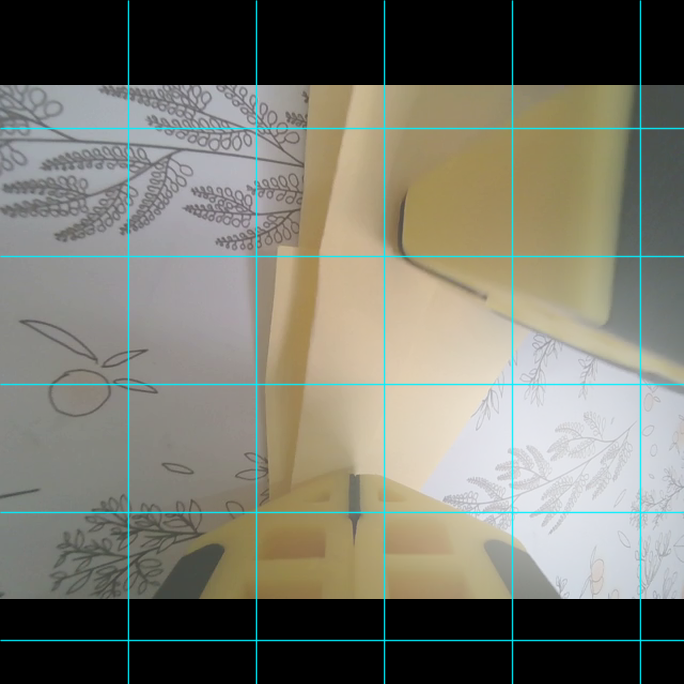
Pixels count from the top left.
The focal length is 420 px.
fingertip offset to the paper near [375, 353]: right 0 centimetres, up 3 centimetres, forward 2 centimetres
